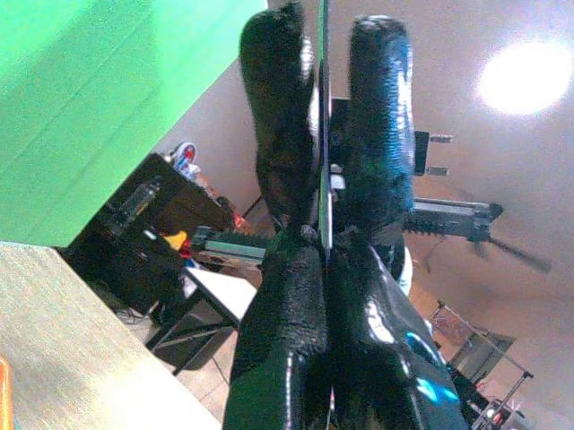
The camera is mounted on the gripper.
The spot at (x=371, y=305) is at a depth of 6.3 cm.
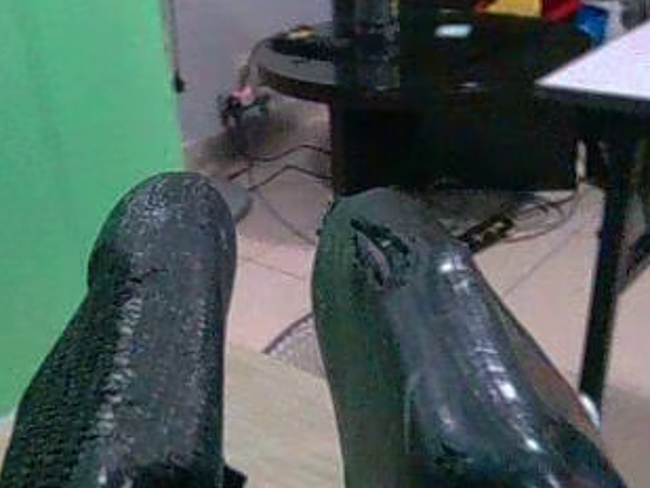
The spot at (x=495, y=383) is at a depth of 6.5 cm.
